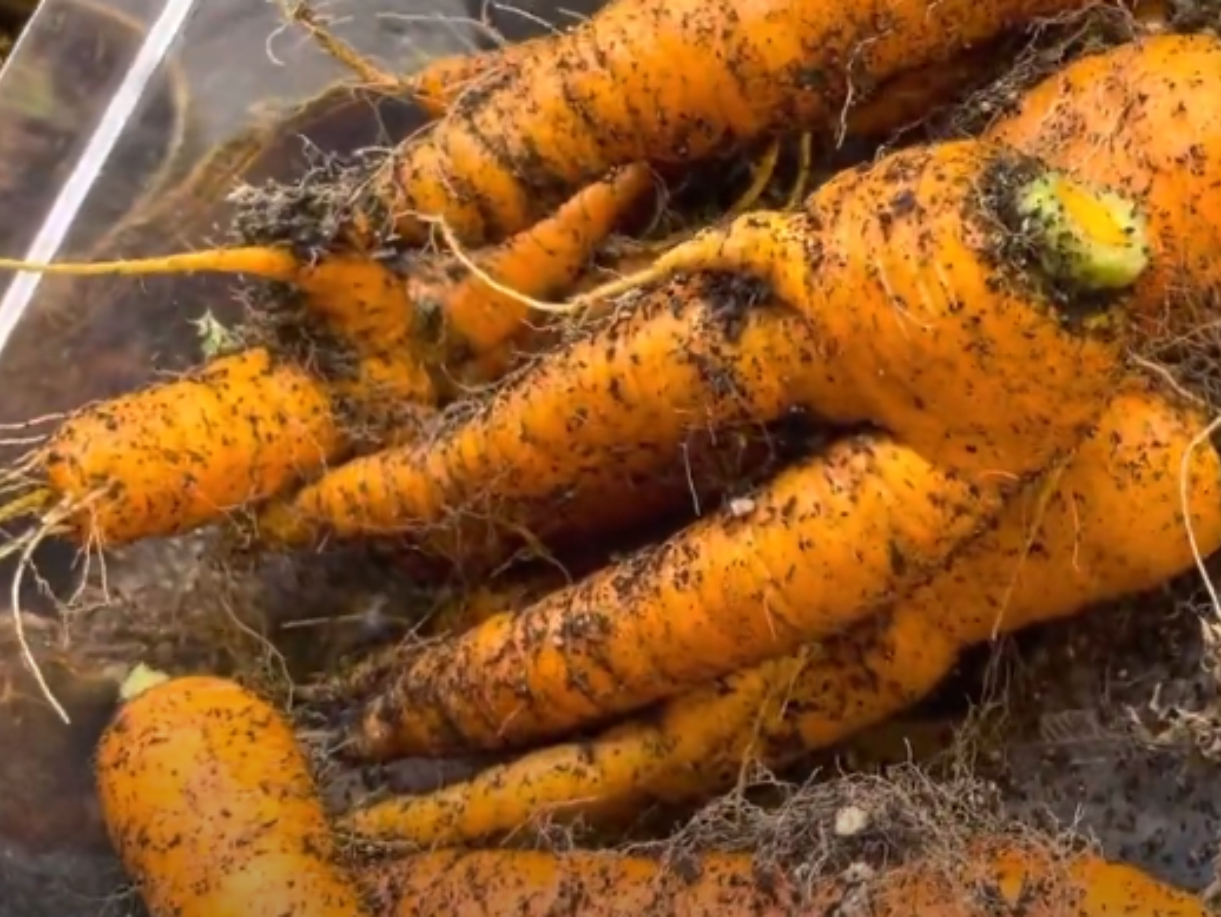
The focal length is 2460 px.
Length of the straight line joining the large carrot seen at x=878, y=658 and the carrot root seen at x=687, y=604, in centimeters?
Roughly 3.9 cm
Please report the distance between the lens and the large carrot seen at x=878, y=658. I need it in centimeters.
Roughly 44.0 cm
What distance separates the carrot seen at x=859, y=347 from the camera, in centimeters?
Roughly 39.0 cm
Please report the distance between the lens and the carrot root seen at x=687, y=604. I need it in centimeters.
Roughly 42.4 cm
Estimate the distance from the camera to pixel x=967, y=463. I need it in centimeters.
Roughly 39.5 cm
I need the actual distance from the carrot seen at x=859, y=347 to pixel x=967, y=463, not the on-screen one. I need it in centimeters.
Roughly 2.6 cm
Find the real distance, not the image one, between pixel x=159, y=769 and pixel x=837, y=536. I need it in centimeters.
Roughly 13.1 cm
Range to pixel x=837, y=536, in centimeters?
Roughly 40.7 cm
